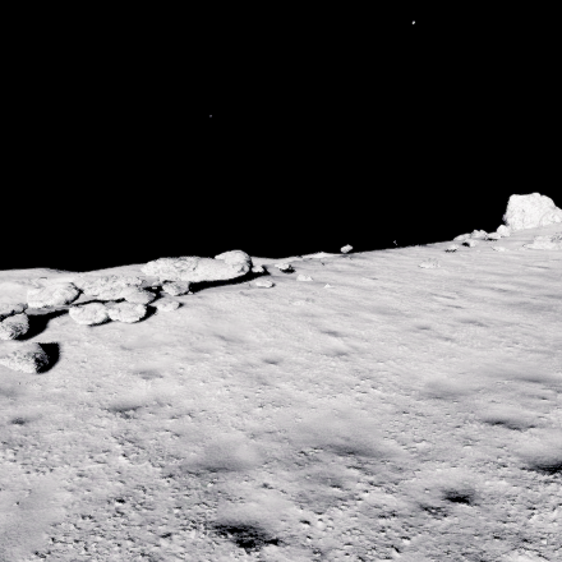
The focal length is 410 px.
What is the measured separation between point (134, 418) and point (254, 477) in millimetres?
2332

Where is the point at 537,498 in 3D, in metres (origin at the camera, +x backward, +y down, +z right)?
(-4.06, 2.31, 2.70)

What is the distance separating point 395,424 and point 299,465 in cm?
172

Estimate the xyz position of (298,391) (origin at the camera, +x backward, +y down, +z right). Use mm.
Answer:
(-6729, 1902, 295)

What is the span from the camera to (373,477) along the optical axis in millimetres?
4533

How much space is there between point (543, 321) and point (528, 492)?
739 centimetres

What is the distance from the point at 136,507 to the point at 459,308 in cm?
965

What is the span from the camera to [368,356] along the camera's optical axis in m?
8.13

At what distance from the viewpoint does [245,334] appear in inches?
354

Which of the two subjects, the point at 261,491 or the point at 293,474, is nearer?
the point at 261,491

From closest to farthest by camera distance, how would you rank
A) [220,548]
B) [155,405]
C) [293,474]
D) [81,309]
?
1. [220,548]
2. [293,474]
3. [155,405]
4. [81,309]

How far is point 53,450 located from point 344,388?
4.42 metres

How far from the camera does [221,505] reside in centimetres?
406

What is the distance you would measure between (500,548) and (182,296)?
368 inches

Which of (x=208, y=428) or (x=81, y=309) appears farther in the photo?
(x=81, y=309)

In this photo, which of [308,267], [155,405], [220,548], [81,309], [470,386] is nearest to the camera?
[220,548]

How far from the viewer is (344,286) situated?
1296 centimetres

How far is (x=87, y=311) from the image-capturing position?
31.0 ft

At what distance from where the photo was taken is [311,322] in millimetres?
9867

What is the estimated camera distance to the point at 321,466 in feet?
15.7

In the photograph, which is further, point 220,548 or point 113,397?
point 113,397

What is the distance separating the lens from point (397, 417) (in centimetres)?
596

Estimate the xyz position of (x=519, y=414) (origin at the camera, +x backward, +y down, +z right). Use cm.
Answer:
(-591, 203, 357)
